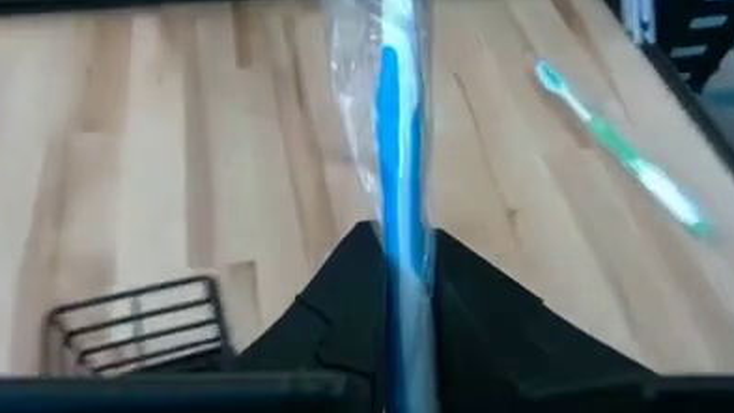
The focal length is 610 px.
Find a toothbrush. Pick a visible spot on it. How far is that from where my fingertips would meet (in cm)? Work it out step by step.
Where the fingertips would meet: pixel (401, 252), depth ≈ 11.0 cm
Toothbrush: pixel (649, 174), depth ≈ 44.7 cm
Forward = object depth − fingertip depth = 44.7 − 11.0 = 33.7 cm
Right of the fingertips ≈ 21.5 cm
Down from the fingertips ≈ 0.2 cm
Total distance = √(forward² + right² + down²) = √(33.7² + 21.5² + 0.2²) = 40.0 cm
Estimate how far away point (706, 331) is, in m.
0.372
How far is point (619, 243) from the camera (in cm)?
41.1
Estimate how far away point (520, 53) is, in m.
0.537
